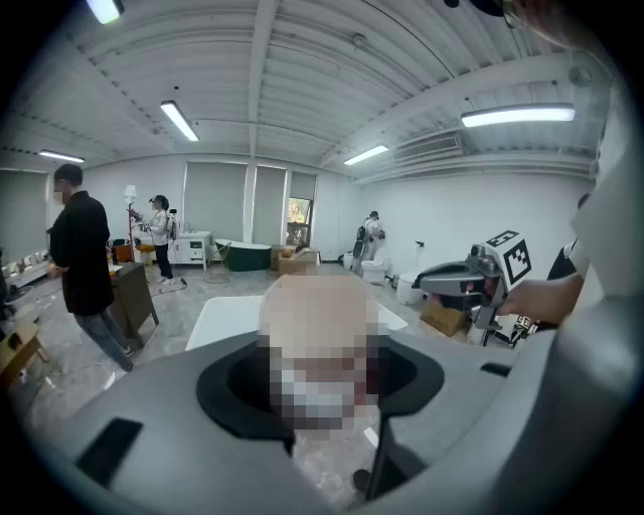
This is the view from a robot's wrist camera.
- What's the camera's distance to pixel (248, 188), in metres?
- ~3.52 metres
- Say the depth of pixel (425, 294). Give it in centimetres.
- ~280 centimetres
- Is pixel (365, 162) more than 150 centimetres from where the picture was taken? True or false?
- true
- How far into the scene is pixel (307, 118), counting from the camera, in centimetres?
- ~200 centimetres
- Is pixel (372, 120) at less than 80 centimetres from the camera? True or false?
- false
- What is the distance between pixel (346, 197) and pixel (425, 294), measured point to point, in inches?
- ~142 inches
